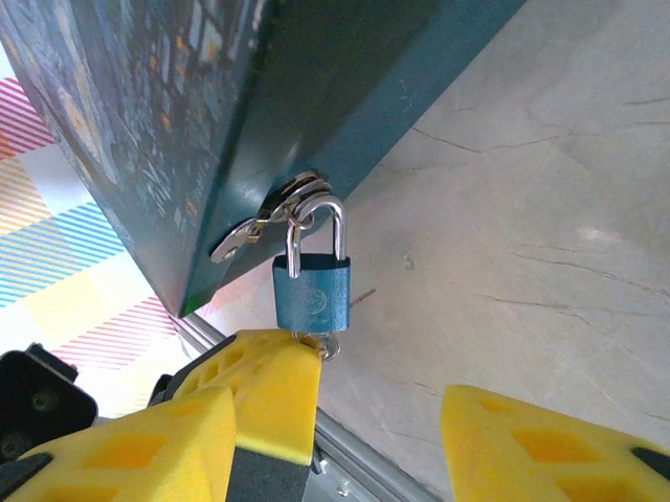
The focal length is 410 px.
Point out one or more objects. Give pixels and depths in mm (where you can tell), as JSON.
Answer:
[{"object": "metal hasp", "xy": [251, 238]}, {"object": "padlock", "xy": [313, 296], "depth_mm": 130}]

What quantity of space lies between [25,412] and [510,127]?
0.181m

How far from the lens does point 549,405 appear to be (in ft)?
0.454

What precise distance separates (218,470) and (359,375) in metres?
0.165

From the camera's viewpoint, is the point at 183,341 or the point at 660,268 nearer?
the point at 660,268

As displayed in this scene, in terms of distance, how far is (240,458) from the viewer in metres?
0.133

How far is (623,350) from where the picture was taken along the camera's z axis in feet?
0.357

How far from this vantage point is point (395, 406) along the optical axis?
22.4 cm

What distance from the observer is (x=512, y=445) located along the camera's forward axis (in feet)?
0.213

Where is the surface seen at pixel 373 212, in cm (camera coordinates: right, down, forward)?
(1.7, -1.5, 16.0)

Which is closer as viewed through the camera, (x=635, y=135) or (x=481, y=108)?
(x=635, y=135)

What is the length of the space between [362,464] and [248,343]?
0.207 meters

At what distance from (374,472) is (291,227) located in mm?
255

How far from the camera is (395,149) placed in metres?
0.136

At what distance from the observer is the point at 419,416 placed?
20.9 cm

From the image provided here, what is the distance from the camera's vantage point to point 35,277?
0.568 m

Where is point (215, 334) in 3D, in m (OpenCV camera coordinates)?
(-0.137, 0.097, 0.488)

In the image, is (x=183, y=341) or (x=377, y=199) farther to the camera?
(x=183, y=341)
